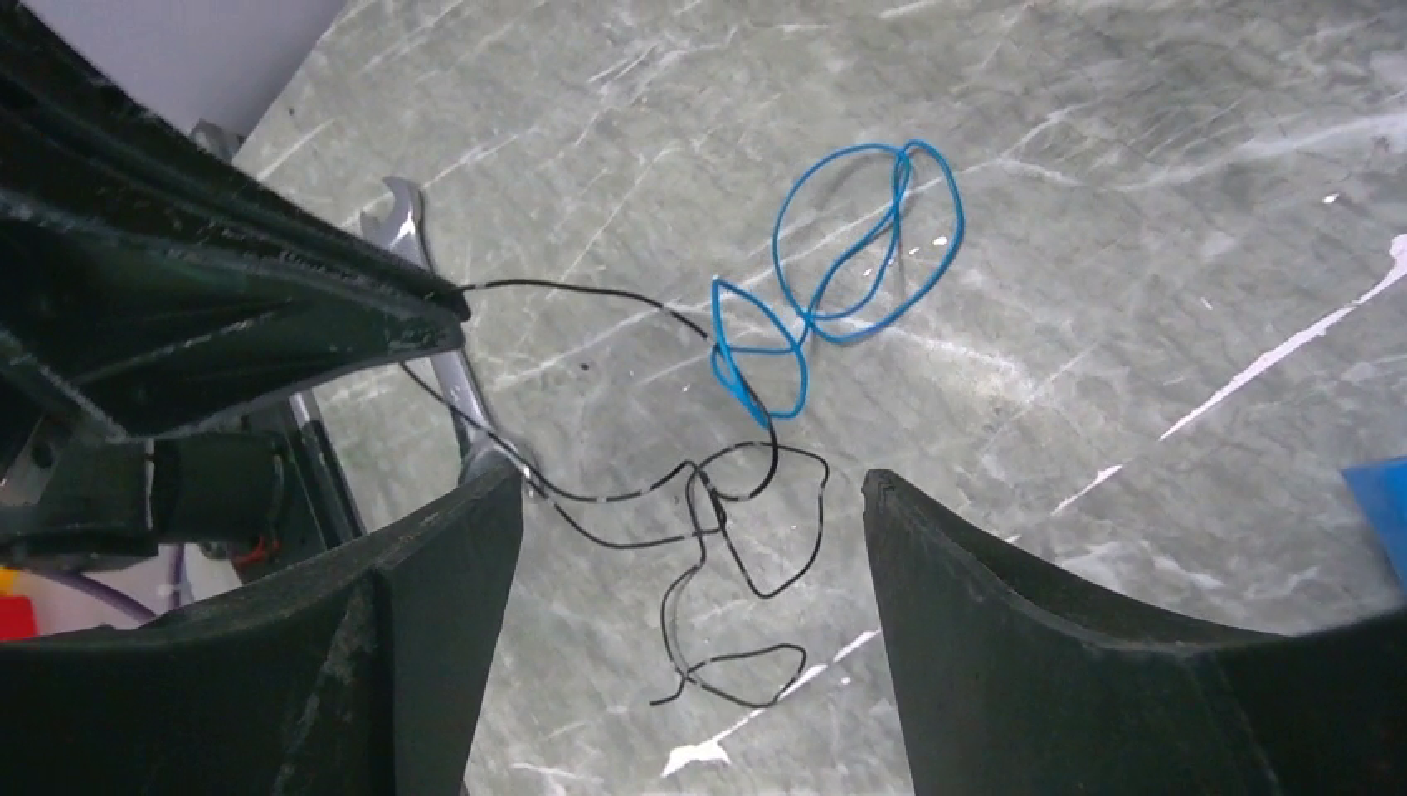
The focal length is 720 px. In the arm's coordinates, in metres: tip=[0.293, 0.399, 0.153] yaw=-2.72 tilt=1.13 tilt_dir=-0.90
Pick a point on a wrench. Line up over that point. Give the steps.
Wrench: at (467, 398)
Where the gripper would land: (875, 508)
Offset right in the image ≈ -0.205 m
Offset up in the image ≈ 0.059 m
Image right, in the arm's axes = (cos(yaw), sin(yaw)) = (cos(-2.72), sin(-2.72)) = (-0.912, -0.409)
Image up, in the arm's axes = (-sin(yaw), cos(yaw)) = (0.409, -0.912)
Move = offset right * image right + offset up * image up = -0.205 * (-0.912, -0.409) + 0.059 * (0.409, -0.912) = (0.211, 0.030) m
Goal = tip + move = (0.293, 0.399) + (0.211, 0.030) = (0.504, 0.429) m
Distance to move = sqrt(0.211^2 + 0.030^2) = 0.213 m
Lined up to begin with (within 0.02 m)? 0.213 >= 0.02, so no
